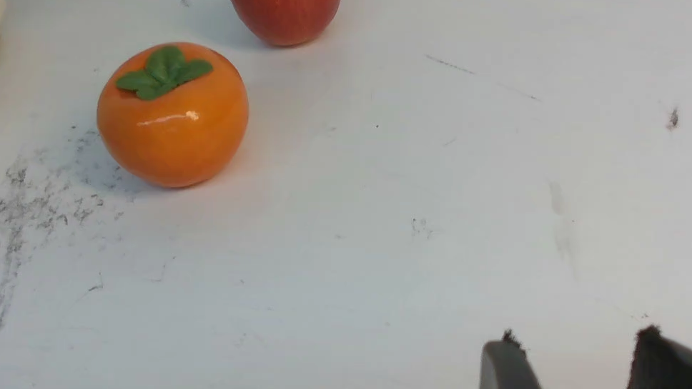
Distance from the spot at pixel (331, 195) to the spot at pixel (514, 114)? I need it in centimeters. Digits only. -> 11.8
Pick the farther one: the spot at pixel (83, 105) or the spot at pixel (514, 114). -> spot at pixel (83, 105)
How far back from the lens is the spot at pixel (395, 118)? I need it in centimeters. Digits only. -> 39.1
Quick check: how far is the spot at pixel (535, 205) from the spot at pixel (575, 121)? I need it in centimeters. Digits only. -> 7.3
